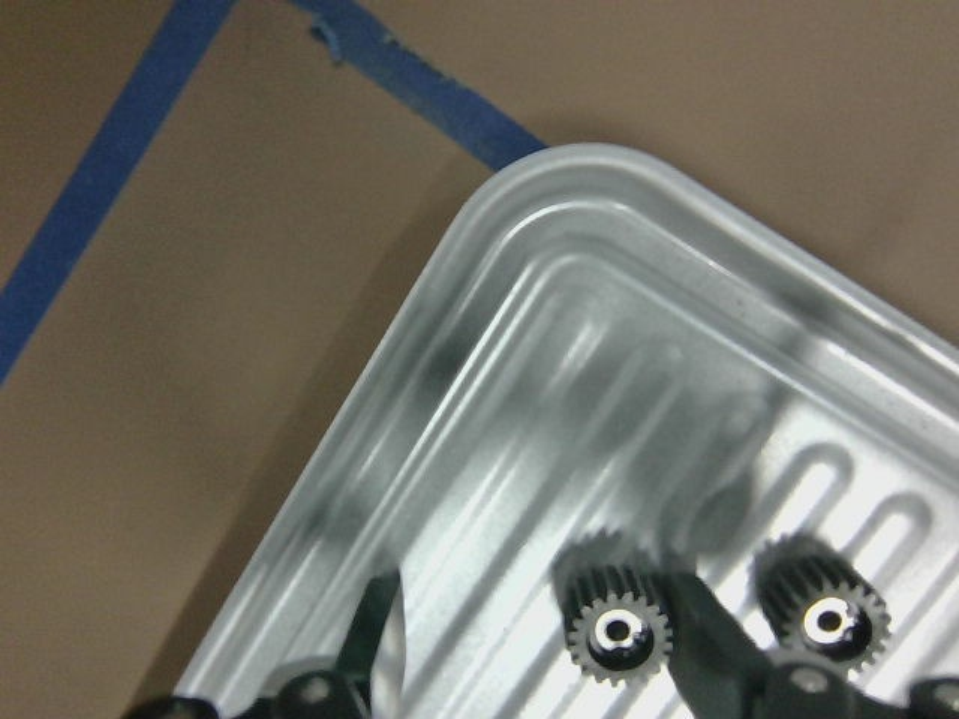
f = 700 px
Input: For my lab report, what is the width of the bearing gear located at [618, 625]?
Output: 0.8 inches
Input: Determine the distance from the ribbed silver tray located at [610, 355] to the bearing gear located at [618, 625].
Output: 2.2 inches
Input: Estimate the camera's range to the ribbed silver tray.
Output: 5.5 inches
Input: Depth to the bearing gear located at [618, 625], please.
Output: 5.6 inches
